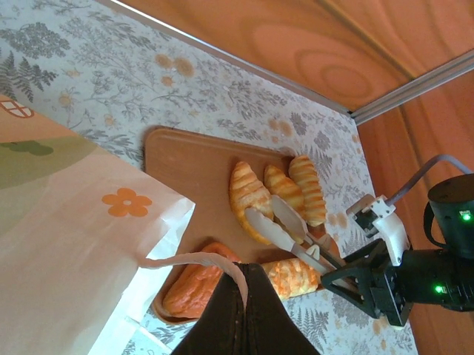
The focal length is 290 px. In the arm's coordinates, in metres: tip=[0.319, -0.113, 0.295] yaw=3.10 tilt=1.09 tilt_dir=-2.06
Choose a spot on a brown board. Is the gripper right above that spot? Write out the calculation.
Brown board: pixel (193, 163)
Spot straight below the gripper: (65, 305)
Offset right in the picture ≈ 0.132 m
Offset up in the picture ≈ 0.211 m
Picture right, in the arm's axes = (cos(yaw), sin(yaw)) = (cos(3.10), sin(3.10)) = (-0.999, 0.042)
Picture up, in the arm's axes = (-sin(yaw), cos(yaw)) = (-0.042, -0.999)
Move = offset right * picture right + offset up * picture up = 0.132 * (-0.999, 0.042) + 0.211 * (-0.042, -0.999) = (-0.141, -0.205) m
New position = tip + move = (0.319, -0.113) + (-0.141, -0.205) = (0.178, -0.318) m
Distance to move = sqrt((-0.141)^2 + (-0.205)^2) = 0.249 m
Lined up (within 0.02 m)? 0.249 >= 0.02, so no
